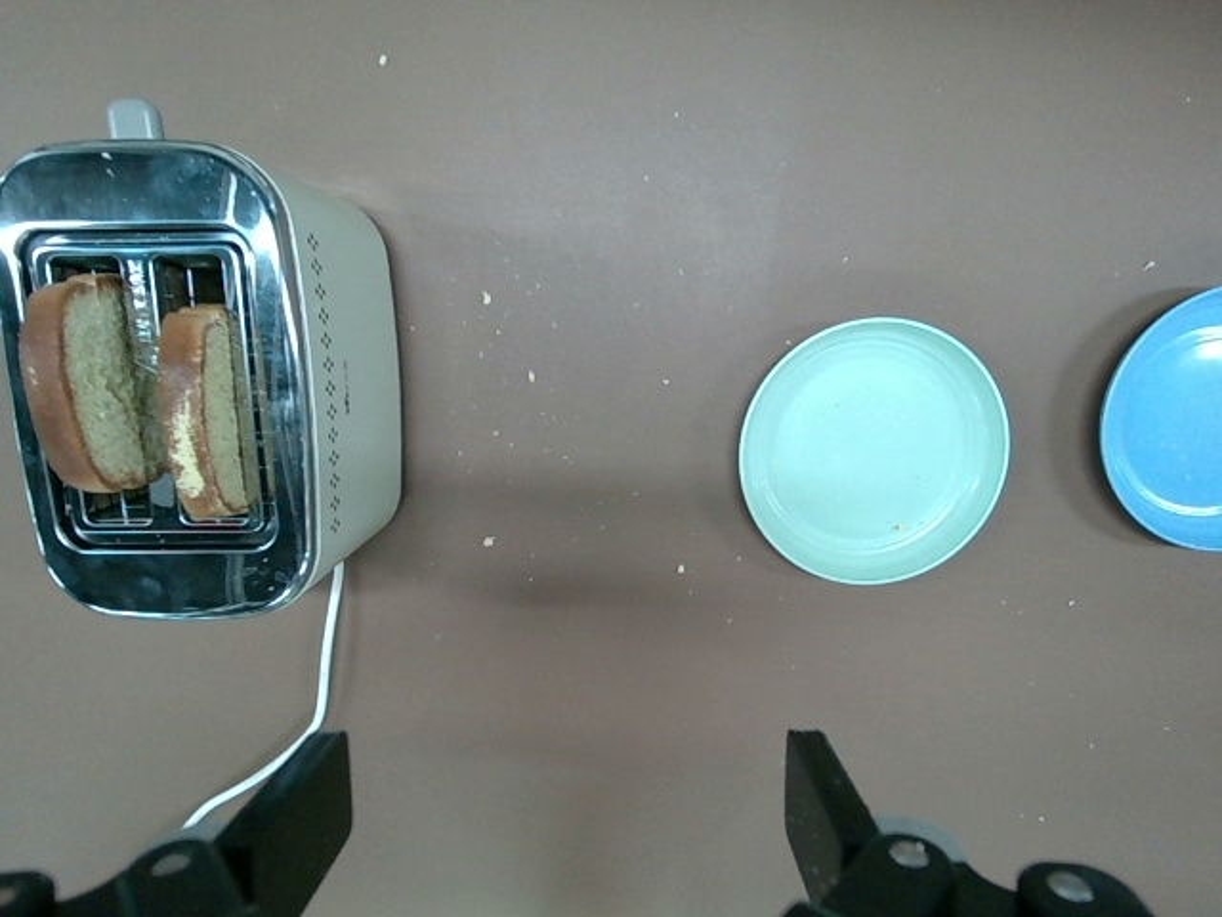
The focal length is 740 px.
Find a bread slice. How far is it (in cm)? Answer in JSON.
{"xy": [100, 438], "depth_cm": 34.6}
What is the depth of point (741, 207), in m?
0.53
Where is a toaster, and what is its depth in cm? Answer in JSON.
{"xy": [197, 224], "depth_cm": 35.9}
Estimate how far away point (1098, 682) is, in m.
0.59
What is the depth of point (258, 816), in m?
0.12
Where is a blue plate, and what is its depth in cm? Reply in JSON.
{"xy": [1159, 430], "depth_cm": 54.7}
